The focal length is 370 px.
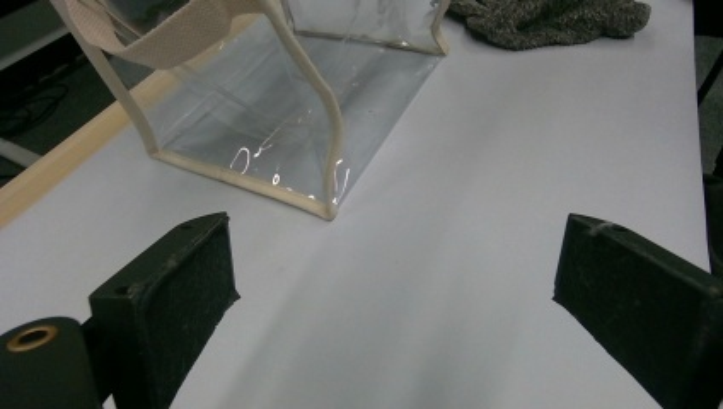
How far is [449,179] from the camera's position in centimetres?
29.7

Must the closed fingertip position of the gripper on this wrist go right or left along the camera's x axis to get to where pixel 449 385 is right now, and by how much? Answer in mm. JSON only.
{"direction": "right", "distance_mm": 39}

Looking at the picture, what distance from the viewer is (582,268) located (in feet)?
0.28

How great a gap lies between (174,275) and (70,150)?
422mm

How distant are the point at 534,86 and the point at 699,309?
1.120ft

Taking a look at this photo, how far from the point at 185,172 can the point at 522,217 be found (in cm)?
28.8

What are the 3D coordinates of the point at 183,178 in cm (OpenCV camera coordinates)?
(-16.1, -2.4, 33.2)

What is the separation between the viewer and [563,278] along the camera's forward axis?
92 mm

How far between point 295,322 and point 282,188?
0.387 feet

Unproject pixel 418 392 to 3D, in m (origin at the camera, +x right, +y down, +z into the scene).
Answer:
(0.032, 0.104, 0.204)

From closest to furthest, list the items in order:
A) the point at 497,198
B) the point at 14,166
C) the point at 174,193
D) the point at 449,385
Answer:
the point at 449,385 < the point at 497,198 < the point at 174,193 < the point at 14,166

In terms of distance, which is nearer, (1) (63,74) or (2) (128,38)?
(2) (128,38)

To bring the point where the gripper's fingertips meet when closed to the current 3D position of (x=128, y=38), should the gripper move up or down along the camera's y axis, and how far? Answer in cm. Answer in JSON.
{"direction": "up", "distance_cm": 10.4}

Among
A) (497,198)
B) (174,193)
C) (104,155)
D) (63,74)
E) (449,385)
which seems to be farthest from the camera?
(63,74)

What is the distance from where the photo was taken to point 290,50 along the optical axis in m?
0.21

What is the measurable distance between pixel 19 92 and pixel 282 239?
2285 millimetres

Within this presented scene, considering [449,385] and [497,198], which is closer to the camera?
[449,385]

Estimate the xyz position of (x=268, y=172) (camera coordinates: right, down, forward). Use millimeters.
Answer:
(-81, -28, 323)

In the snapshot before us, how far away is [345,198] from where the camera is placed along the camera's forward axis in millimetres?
297

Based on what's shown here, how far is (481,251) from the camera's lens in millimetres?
255

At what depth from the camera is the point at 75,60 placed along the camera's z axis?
6.289 feet

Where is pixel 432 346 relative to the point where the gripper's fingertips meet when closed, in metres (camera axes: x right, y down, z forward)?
(0.032, 0.077, 0.106)

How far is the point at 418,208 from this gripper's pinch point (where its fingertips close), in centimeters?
17.2

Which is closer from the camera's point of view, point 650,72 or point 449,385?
point 449,385

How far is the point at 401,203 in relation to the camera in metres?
0.29

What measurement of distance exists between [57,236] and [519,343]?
14.28 inches

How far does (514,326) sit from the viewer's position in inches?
8.69
